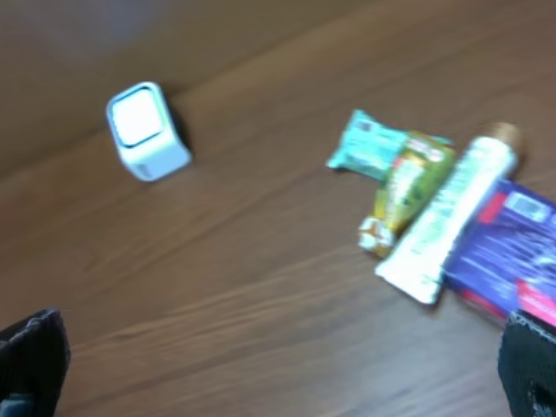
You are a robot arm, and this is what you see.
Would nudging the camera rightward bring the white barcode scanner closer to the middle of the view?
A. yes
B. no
B
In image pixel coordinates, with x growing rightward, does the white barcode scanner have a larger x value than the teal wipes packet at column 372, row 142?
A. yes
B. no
B
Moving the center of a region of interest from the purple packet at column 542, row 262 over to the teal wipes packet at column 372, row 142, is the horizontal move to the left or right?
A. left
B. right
A
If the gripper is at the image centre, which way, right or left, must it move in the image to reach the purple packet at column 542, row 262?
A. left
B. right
B
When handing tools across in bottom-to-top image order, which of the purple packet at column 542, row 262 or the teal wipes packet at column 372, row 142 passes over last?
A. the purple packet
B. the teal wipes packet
B
